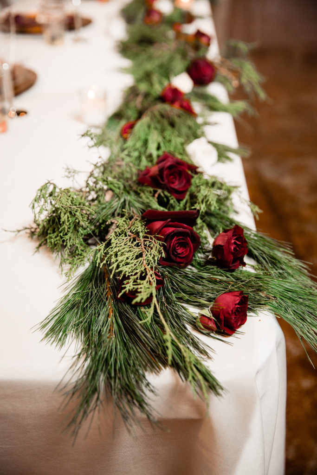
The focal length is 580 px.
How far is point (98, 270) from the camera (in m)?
0.638
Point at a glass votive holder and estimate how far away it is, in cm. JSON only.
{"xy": [93, 105], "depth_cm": 96.6}
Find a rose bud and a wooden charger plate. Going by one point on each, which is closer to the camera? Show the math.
Rose bud: at (169, 175), depth: about 69.2 cm
Wooden charger plate: at (22, 79), depth: about 107.1 cm
Compare the depths: 69.2 < 107.1
Closer to the camera: rose bud
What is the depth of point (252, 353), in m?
0.593
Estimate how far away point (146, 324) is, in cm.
58.7
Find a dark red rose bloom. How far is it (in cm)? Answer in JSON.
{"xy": [174, 234], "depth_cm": 61.4}
